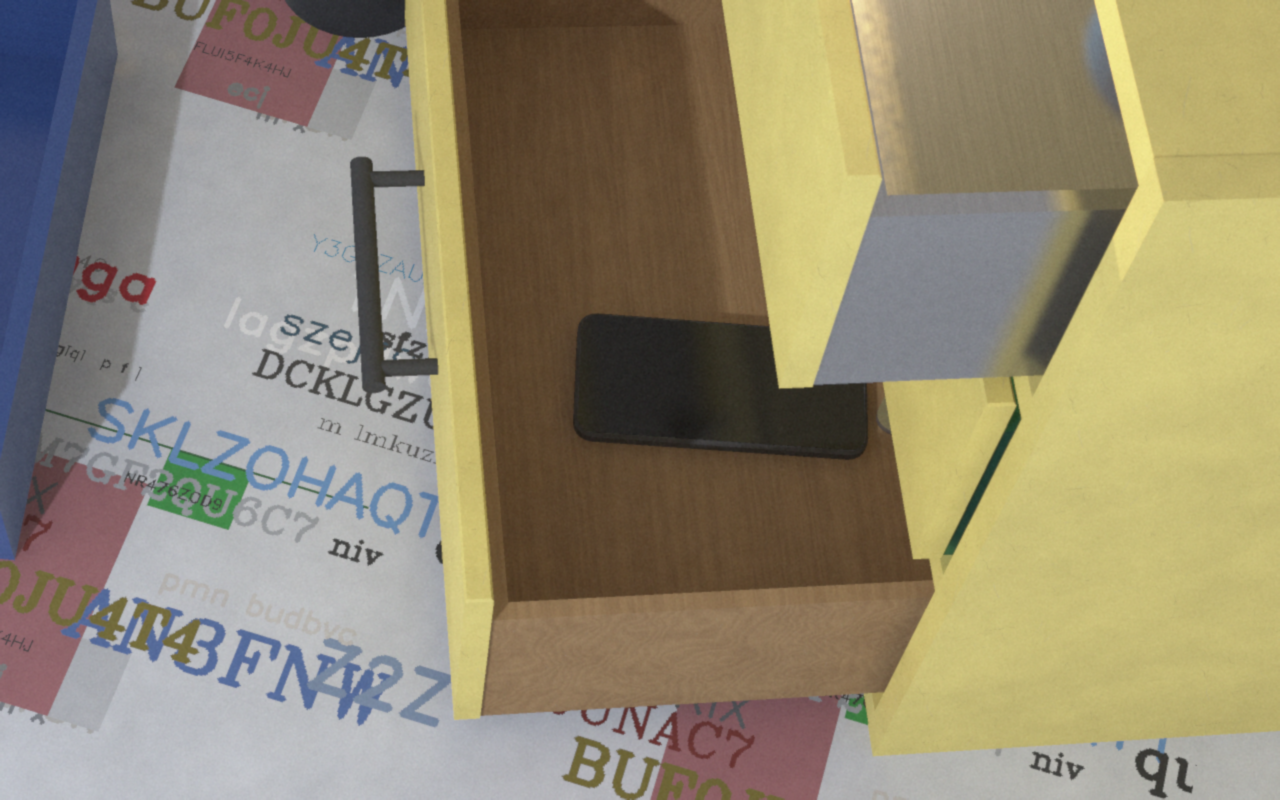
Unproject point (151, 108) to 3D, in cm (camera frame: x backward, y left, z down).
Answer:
(-127.5, 25.8, -15.4)

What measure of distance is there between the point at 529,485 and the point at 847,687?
0.597ft

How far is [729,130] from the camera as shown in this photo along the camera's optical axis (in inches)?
50.51

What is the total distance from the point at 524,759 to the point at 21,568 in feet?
0.838

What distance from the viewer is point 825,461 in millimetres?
1192

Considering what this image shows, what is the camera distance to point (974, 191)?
2.971ft

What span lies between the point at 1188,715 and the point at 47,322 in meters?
0.576

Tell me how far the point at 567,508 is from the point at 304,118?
0.274m

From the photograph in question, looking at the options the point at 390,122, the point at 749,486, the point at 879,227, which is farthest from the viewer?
the point at 390,122

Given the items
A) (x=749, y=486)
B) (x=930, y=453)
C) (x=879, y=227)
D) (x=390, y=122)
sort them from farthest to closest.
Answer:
(x=390, y=122) → (x=749, y=486) → (x=930, y=453) → (x=879, y=227)

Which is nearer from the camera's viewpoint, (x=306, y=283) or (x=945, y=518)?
(x=945, y=518)

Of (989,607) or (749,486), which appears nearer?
(989,607)

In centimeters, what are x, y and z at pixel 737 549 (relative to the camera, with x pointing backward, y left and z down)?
(-116.3, -4.7, 7.2)

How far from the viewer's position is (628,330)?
47.52 inches

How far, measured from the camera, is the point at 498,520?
1040 mm

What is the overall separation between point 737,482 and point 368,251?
21.2cm

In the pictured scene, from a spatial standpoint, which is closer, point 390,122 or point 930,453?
point 930,453

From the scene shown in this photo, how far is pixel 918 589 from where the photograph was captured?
1.044 metres

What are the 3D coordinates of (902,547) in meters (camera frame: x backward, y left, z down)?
(-1.173, -0.128, 0.072)

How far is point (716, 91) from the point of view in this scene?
129.4 centimetres

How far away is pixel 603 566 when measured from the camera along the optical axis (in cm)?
115.2

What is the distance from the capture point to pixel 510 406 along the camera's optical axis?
118.9cm

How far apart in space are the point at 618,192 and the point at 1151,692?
378 millimetres
